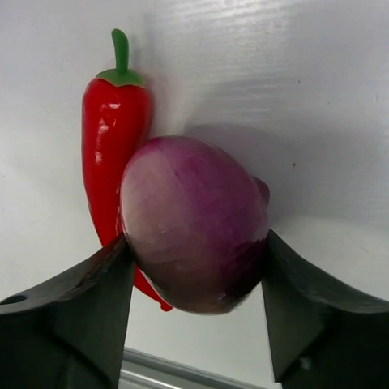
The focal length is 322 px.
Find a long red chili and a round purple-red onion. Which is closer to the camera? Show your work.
Long red chili: pixel (110, 138), depth ≈ 15.2 cm
Round purple-red onion: pixel (193, 226), depth ≈ 11.1 cm
Comparison: 11.1 < 15.2
Answer: round purple-red onion
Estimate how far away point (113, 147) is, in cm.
15.4
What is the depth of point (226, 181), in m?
0.119
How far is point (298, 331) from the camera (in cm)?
9.4
